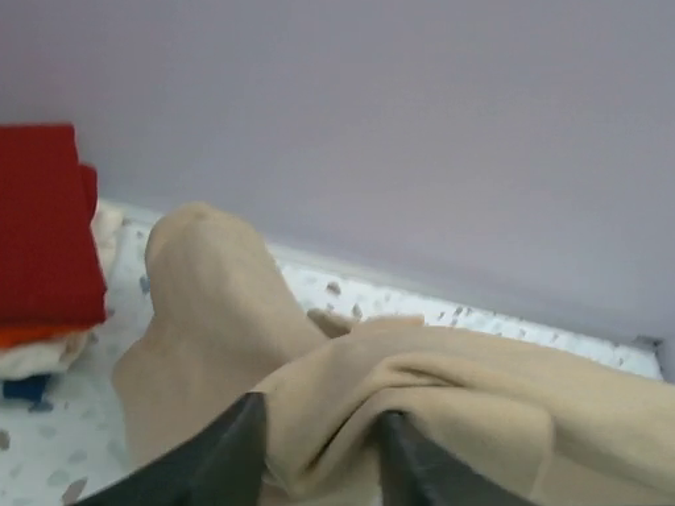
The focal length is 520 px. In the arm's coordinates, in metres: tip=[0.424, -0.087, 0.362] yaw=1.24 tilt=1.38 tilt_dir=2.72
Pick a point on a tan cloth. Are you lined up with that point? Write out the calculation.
Tan cloth: pixel (570, 431)
Spot straight below the gripper: (320, 405)
Error right in the picture ≈ 0.063 m
Error up in the picture ≈ -0.009 m
Picture right, in the arm's axes = (cos(yaw), sin(yaw)) = (cos(1.24), sin(1.24)) = (0.325, 0.946)
Picture up, in the arm's axes = (-sin(yaw), cos(yaw)) = (-0.946, 0.325)
Move = error right * picture right + error up * picture up = 0.063 * (0.325, 0.946) + (-0.009) * (-0.946, 0.325) = (0.029, 0.057) m
Target = tip + move = (0.424, -0.087) + (0.029, 0.057) = (0.453, -0.030) m
Distance to move = sqrt(0.029^2 + 0.057^2) = 0.064 m
Lined up (within 0.02 m)? 0.064 >= 0.02, so no
